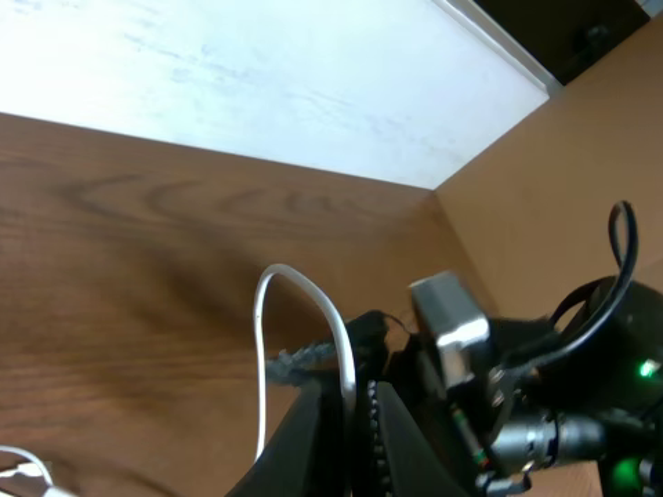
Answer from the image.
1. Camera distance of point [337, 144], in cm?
81.8cm
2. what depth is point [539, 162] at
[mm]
999mm
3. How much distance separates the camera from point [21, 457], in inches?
14.0in
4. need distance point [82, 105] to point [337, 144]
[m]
0.417m
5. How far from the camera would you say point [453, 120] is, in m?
0.908m
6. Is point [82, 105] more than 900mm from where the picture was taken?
no
